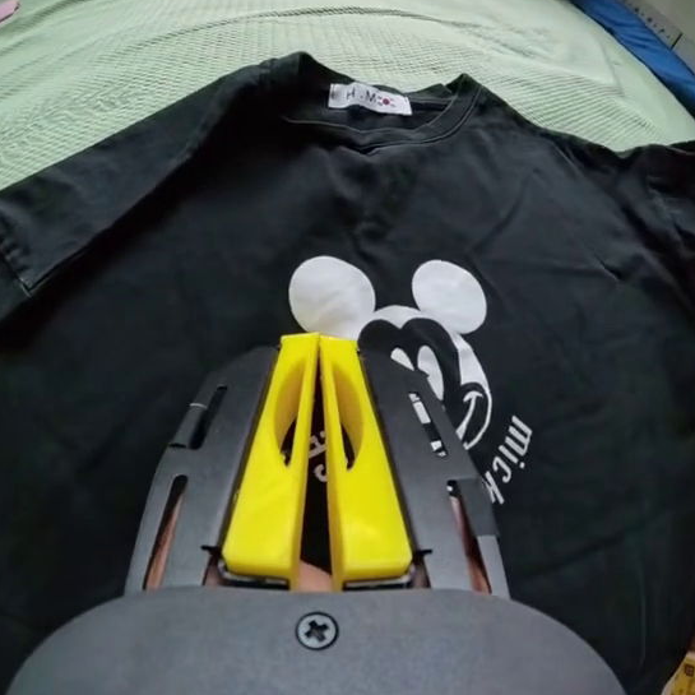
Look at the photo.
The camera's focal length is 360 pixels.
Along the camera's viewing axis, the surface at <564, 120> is 33.3 cm out.
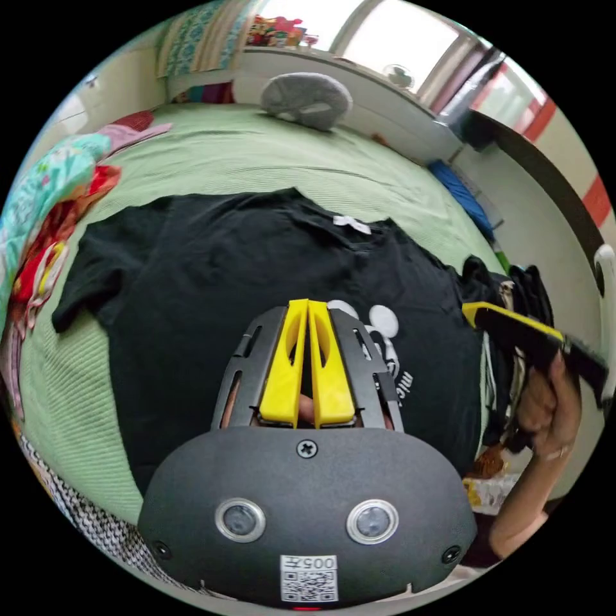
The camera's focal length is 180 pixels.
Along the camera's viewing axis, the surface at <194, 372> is 15.4 cm out.
